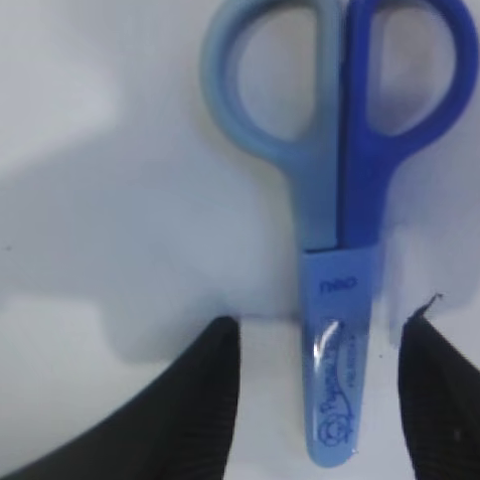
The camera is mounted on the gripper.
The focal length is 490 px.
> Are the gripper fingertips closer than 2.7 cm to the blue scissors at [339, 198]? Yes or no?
no
